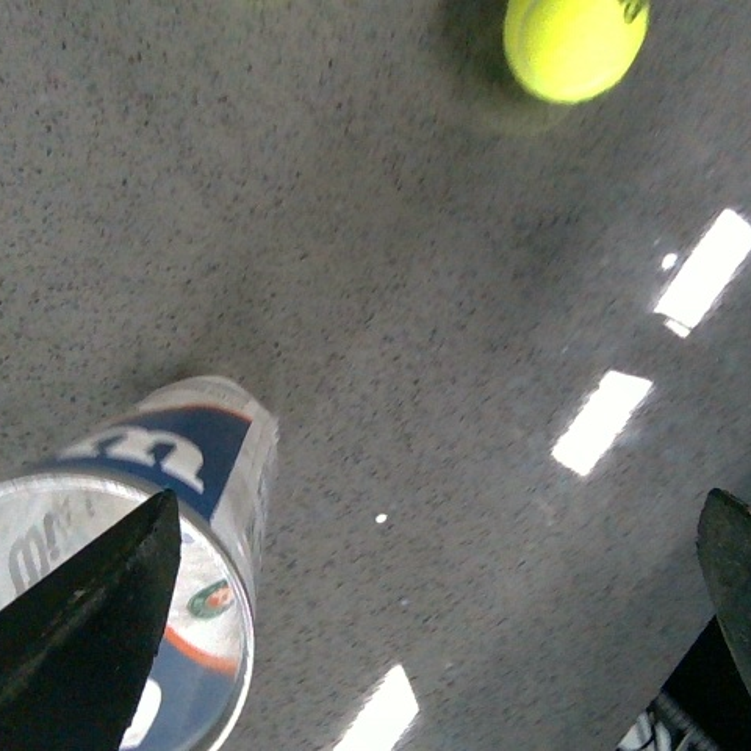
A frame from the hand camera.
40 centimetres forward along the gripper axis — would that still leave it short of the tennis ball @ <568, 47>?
No.
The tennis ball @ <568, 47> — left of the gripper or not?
No.
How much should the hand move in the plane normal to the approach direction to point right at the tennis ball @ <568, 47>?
Right 7.5 centimetres / up 6.2 centimetres.
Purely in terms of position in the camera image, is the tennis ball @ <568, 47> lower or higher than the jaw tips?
Higher.
